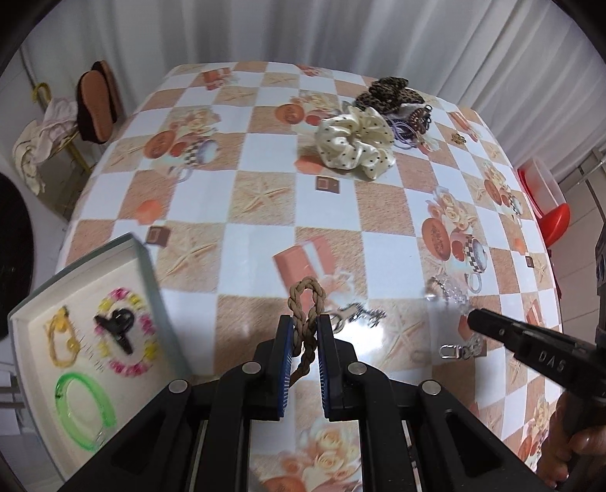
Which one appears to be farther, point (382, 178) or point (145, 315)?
point (382, 178)

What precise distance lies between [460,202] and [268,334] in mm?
295

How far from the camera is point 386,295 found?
20.6 cm

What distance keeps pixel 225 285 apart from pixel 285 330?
0.103 m

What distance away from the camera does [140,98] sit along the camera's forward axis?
0.512 metres

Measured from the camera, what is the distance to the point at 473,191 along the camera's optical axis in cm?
29.5

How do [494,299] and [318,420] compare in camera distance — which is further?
[494,299]

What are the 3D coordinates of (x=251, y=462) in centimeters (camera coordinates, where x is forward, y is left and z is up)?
(12.8, 4.2, -17.0)

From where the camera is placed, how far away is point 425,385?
6.0cm

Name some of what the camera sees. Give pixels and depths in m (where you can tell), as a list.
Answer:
- tan braided cord bracelet (306, 305)
- small silver charm (356, 315): 0.194 m
- white tray (140, 267): 0.170 m
- silver clasp (462, 350): 0.191 m
- green bangle (83, 410)
- desk (263, 158): 0.254 m

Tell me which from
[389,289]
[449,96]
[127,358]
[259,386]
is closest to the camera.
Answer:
[259,386]

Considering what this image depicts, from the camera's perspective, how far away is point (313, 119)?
0.978 ft

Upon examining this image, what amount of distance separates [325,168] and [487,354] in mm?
285

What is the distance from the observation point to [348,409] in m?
0.061

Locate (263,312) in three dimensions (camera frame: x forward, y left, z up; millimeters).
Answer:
(185, 32, -53)

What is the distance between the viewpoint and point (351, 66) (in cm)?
50.9

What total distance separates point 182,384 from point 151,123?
34.6 cm

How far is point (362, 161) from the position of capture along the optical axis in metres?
0.244
